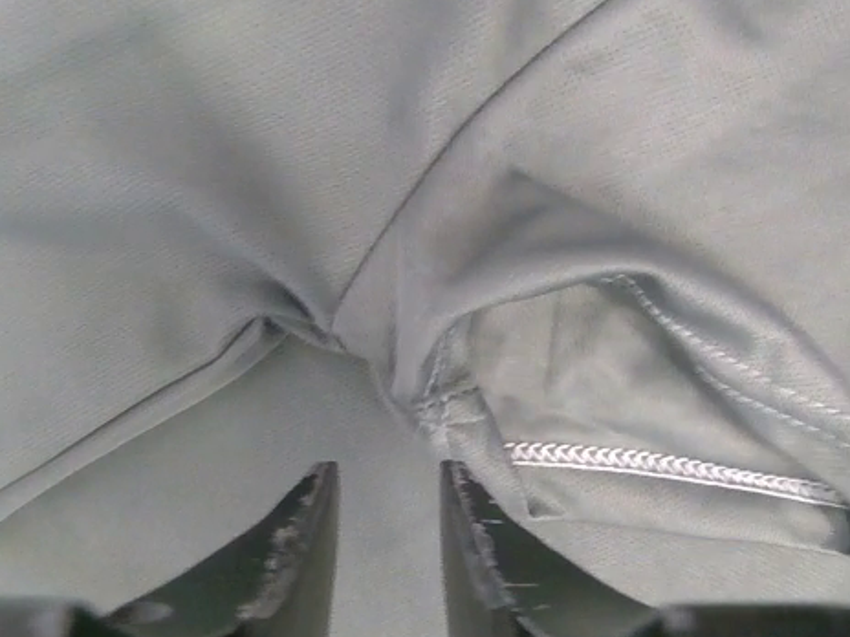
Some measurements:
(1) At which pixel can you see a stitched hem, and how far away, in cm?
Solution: (664, 469), 18 cm
